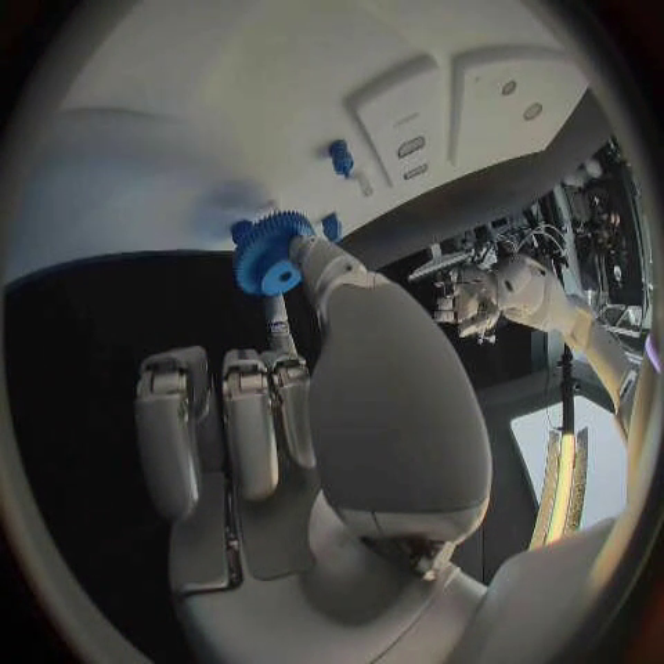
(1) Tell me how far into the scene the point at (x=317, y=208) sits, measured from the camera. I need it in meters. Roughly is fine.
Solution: 0.17
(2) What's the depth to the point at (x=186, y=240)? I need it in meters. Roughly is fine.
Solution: 0.13
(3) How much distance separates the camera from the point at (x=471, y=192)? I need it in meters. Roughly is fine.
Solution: 0.21
